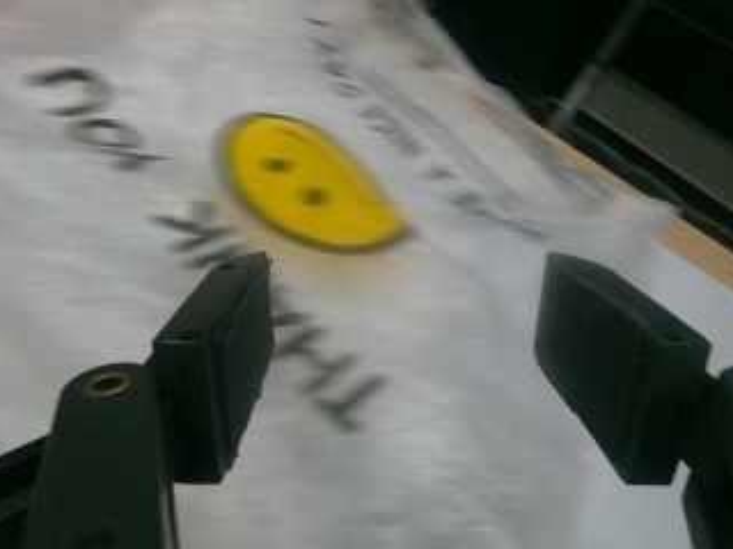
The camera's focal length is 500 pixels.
yellow smiley position in the image = (310, 195)
